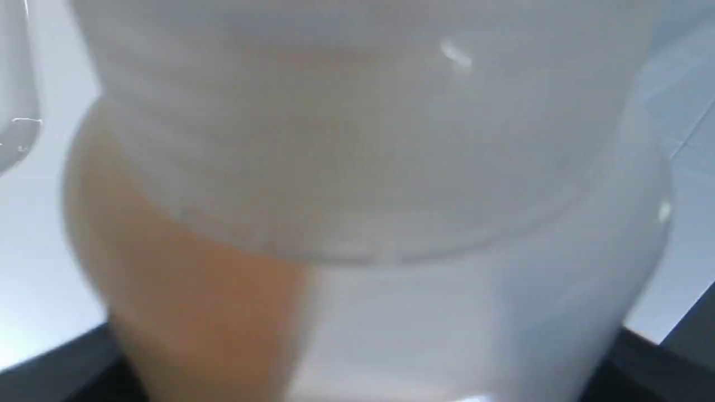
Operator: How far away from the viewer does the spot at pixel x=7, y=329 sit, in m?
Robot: Maybe 0.397 m.
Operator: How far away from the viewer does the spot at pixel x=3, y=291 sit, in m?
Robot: Maybe 0.374 m.
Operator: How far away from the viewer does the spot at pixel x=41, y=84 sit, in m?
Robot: Maybe 0.333 m.
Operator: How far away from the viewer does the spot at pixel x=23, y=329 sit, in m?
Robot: Maybe 0.418 m.
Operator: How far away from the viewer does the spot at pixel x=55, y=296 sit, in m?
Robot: Maybe 0.445 m.
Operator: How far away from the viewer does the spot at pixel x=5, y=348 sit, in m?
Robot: Maybe 0.403 m.
